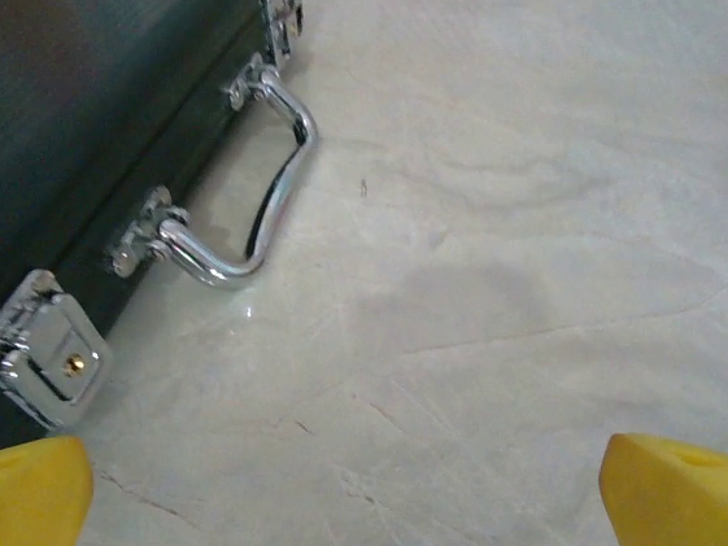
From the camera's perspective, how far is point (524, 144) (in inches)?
9.39

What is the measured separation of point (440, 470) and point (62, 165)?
13.0cm

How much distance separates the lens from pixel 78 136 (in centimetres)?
13.5

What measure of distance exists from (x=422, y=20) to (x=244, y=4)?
152 millimetres

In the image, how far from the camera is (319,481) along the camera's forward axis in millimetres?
137

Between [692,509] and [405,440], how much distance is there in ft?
0.267

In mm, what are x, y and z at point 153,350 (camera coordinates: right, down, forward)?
(-69, 25, 163)

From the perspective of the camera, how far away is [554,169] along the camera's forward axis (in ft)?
0.744

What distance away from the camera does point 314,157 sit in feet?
0.759

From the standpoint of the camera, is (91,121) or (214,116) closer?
(91,121)

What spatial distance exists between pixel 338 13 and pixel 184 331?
0.258 metres

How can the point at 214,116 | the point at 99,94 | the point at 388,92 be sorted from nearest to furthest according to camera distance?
the point at 99,94, the point at 214,116, the point at 388,92

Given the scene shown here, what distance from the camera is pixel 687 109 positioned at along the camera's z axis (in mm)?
259

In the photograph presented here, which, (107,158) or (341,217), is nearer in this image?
(107,158)

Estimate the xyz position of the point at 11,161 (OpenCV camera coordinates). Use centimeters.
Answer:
(-8.9, -2.8, 12.3)

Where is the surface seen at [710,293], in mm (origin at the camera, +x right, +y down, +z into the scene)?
(121, 7, 182)

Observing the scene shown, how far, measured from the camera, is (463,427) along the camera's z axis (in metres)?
0.148

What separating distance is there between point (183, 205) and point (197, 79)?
0.047m

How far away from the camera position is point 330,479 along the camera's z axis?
13.8 centimetres

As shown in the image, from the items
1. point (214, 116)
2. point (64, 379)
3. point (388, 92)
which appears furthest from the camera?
point (388, 92)

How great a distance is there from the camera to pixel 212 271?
0.555 feet

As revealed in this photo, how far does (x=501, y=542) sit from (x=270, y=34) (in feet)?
0.748
